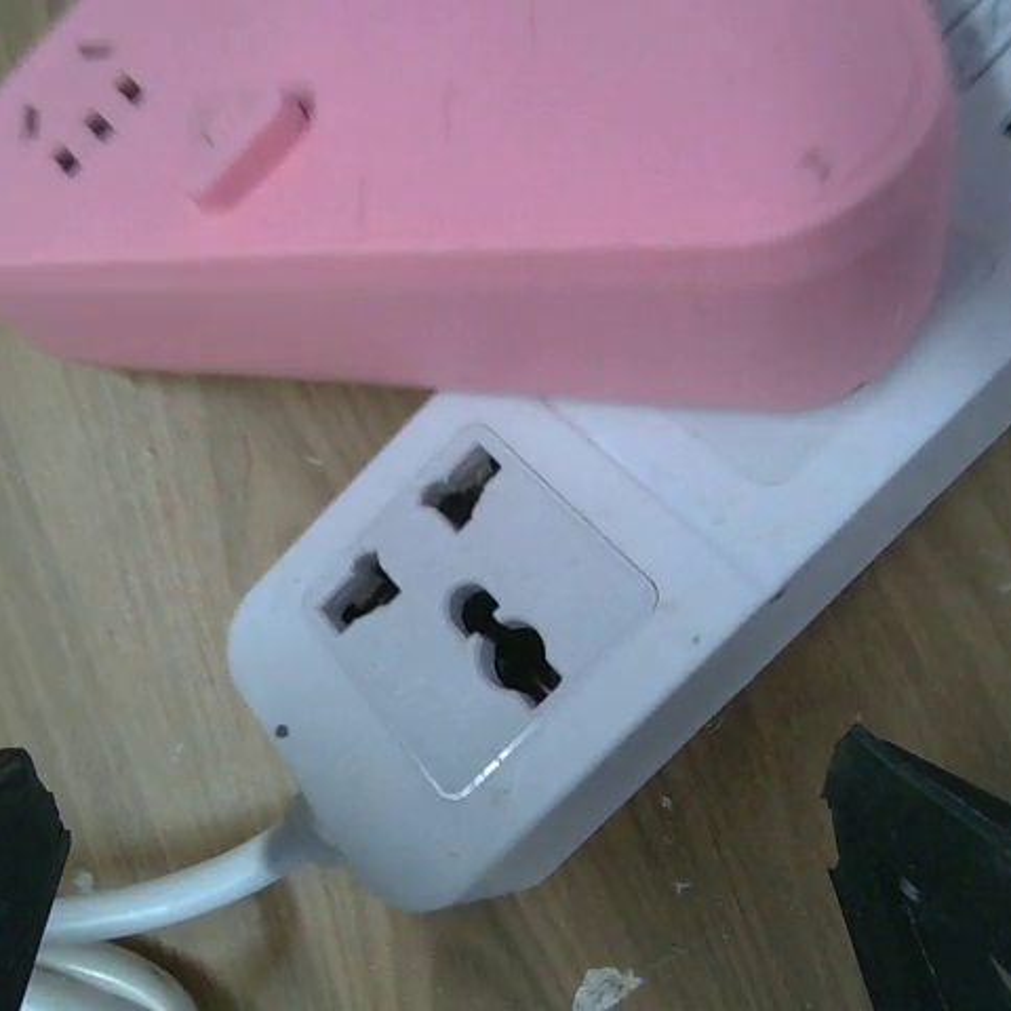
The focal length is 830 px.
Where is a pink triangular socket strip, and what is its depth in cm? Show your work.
Position in the image: (247, 131)
Edge pixels: (185, 188), (282, 91)
Size in the image = sqrt((282 - 185)^2 + (188 - 91)^2) = 137 px
Physical size: about 1.5 cm
Distance = focal length * physical size / size in the image = 830 * 1.5 / 137 = 9.1 cm
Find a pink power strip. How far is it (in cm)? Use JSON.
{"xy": [672, 201], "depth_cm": 6.8}
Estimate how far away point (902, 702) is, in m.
0.12
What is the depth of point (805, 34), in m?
0.07
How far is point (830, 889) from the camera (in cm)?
12.5
